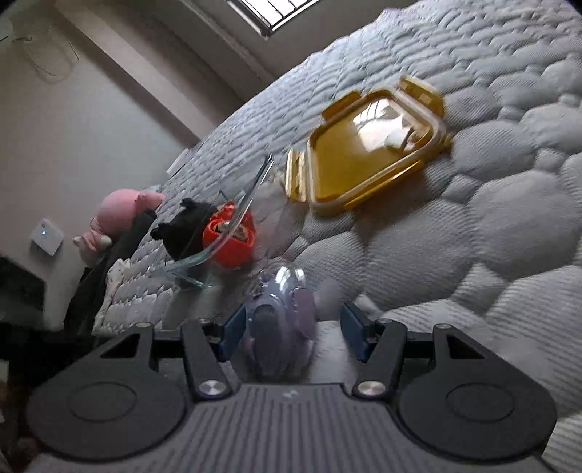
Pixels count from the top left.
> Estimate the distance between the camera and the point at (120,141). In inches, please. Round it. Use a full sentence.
The camera sees the point at (120,141) at a depth of 52 inches.
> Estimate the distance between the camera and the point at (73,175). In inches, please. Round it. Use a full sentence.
The camera sees the point at (73,175) at a depth of 42 inches.
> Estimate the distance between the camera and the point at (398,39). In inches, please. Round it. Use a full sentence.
The camera sees the point at (398,39) at a depth of 17 inches.
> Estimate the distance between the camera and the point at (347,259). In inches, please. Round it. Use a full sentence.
The camera sees the point at (347,259) at a depth of 7 inches.
